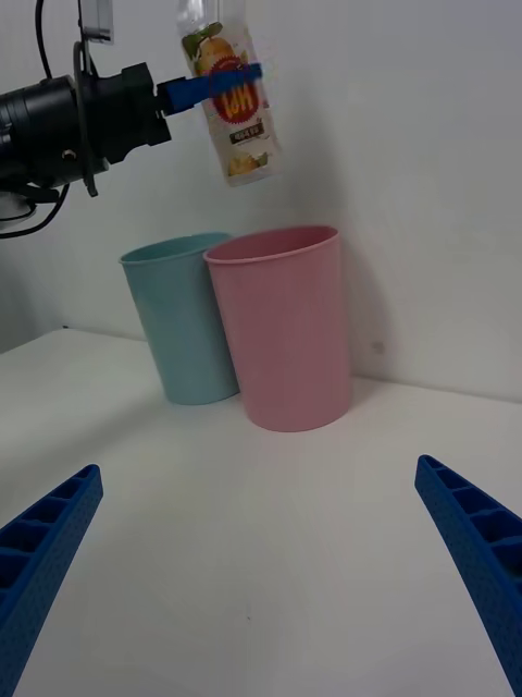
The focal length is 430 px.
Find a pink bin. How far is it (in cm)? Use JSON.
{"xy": [289, 326], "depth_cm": 46.4}
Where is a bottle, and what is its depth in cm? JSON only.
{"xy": [234, 99], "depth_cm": 37.2}
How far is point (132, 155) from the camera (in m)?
0.724
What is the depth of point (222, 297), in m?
0.487
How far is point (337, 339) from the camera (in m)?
0.502
